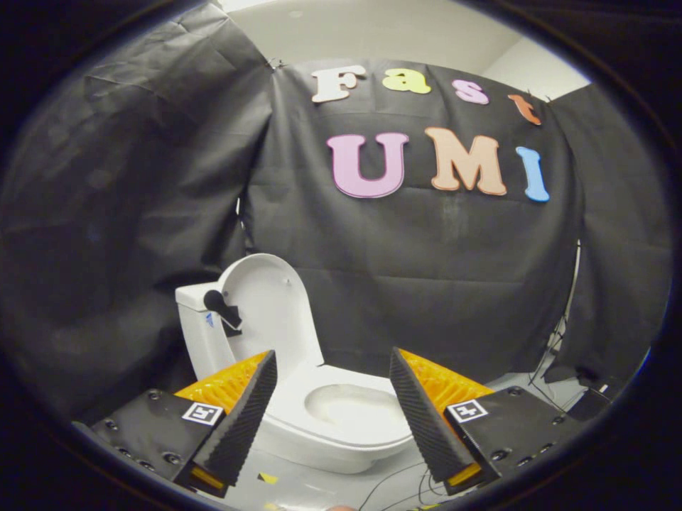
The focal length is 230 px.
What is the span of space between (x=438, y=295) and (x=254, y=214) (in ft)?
2.630

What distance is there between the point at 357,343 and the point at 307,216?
0.609 metres

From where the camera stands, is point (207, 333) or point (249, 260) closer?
point (207, 333)

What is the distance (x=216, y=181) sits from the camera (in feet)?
2.260

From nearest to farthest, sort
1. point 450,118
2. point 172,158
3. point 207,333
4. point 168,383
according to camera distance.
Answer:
point 207,333
point 168,383
point 172,158
point 450,118

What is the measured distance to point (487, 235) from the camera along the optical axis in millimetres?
756

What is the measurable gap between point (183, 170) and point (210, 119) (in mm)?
283

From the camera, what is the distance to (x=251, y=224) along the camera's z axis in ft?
2.902

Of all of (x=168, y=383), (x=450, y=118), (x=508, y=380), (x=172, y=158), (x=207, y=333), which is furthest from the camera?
(x=508, y=380)

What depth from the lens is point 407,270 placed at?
818mm

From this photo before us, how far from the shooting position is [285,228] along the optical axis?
89.7cm

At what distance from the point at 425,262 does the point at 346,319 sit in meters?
0.388

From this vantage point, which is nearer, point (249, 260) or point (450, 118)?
point (249, 260)

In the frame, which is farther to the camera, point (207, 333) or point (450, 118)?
point (450, 118)

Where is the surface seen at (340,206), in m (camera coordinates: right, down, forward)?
(-0.001, -0.210, 0.858)

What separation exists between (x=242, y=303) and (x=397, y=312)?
56.1 centimetres

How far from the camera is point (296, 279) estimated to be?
2.194 feet

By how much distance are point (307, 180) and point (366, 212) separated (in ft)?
0.928

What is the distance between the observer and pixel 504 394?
64 mm

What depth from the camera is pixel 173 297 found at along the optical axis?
1.674 feet

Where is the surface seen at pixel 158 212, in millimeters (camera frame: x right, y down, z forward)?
(-505, -144, 489)

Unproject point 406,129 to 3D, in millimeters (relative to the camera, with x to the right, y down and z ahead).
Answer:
(261, -578, 773)

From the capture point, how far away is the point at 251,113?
2.588 feet
